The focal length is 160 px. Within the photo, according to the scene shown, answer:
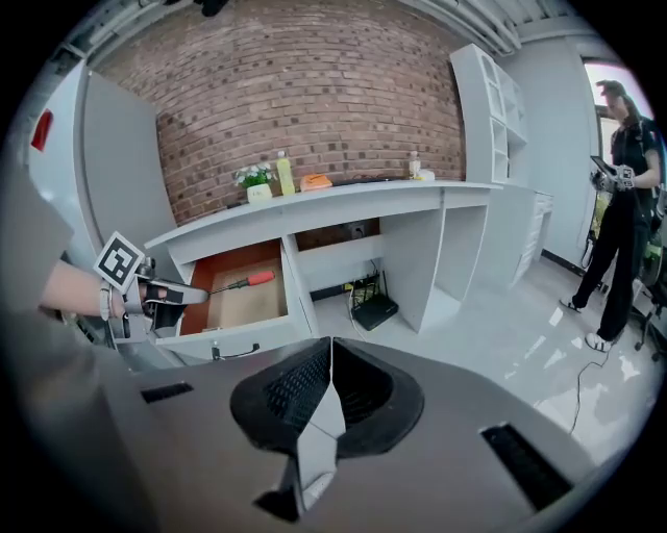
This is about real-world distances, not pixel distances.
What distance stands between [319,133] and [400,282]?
0.944 meters

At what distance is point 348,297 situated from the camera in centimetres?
109.7

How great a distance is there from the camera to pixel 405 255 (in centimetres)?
73.5

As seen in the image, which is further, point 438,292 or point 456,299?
point 438,292

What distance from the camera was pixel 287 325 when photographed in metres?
0.253

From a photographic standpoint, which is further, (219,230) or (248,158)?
(248,158)

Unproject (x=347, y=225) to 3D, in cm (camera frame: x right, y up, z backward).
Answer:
(8.5, 23.7, -95.5)

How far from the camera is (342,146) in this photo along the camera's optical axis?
0.781 meters

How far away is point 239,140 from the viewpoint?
2.064 ft

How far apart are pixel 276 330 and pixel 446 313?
3.064 feet

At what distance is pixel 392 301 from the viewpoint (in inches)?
37.08

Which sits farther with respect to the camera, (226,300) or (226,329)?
(226,300)

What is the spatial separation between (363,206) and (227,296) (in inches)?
18.59

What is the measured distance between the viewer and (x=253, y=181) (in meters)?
0.670

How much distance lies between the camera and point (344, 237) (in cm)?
98.7

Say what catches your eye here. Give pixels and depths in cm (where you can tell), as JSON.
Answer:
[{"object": "screwdriver", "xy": [247, 281]}, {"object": "drawer", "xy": [254, 305], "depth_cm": 40.8}]

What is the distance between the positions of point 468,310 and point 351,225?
91.7cm

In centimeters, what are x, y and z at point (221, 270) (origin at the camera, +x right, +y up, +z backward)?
(-38.6, -2.2, -47.6)
